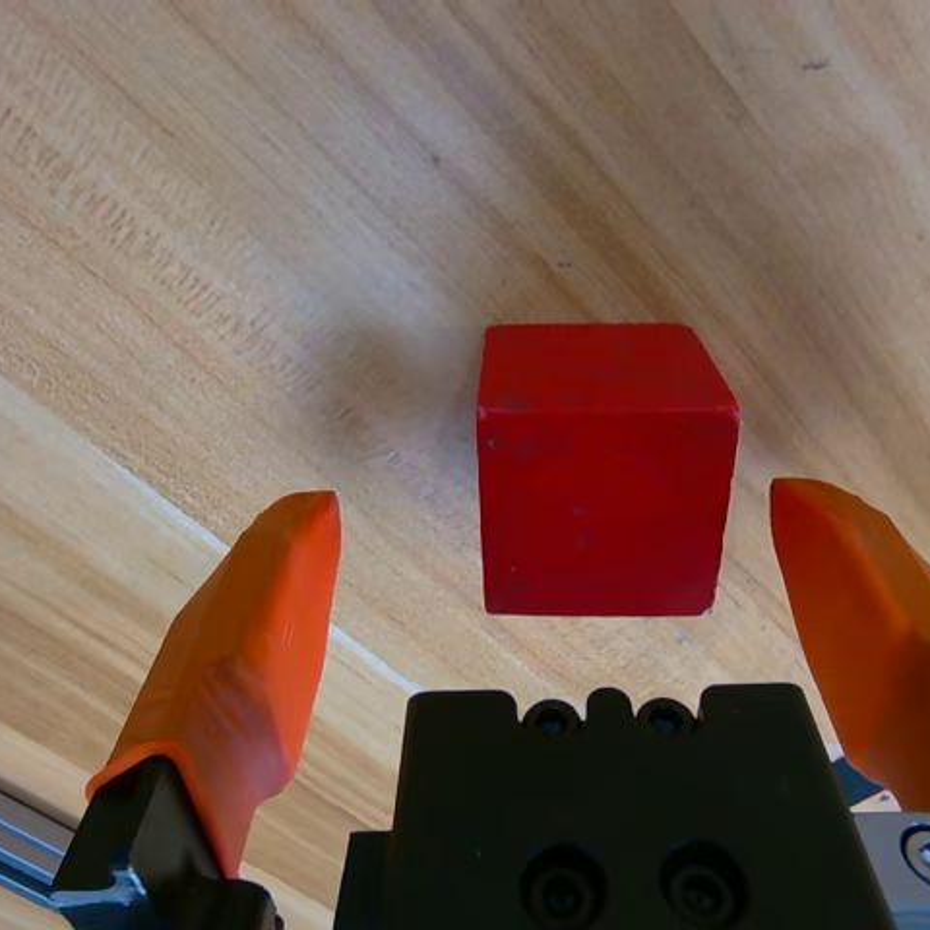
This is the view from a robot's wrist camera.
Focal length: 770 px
How wide is the red cube near x=607, y=467 where the fingers would close on it in cm? No need to be exact. Digits only.
=> 4
